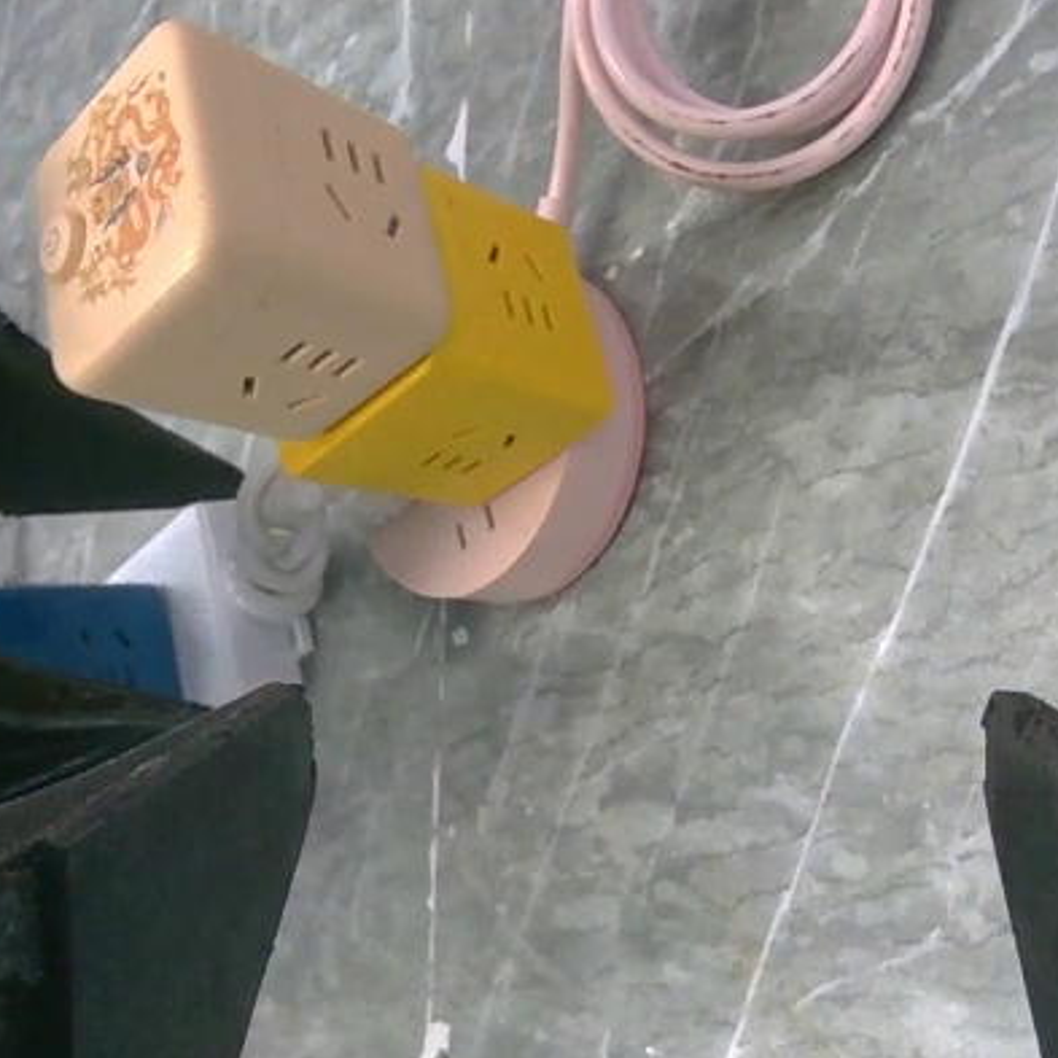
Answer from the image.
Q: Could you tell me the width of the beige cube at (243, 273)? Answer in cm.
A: 8.1 cm, roughly.
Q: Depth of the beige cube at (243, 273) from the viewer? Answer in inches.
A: Somewhere near 8.1 in.
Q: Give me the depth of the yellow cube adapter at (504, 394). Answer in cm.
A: It's roughly 26.7 cm from the lens.
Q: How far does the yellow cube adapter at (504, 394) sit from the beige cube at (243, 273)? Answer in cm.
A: It's about 7.3 cm.
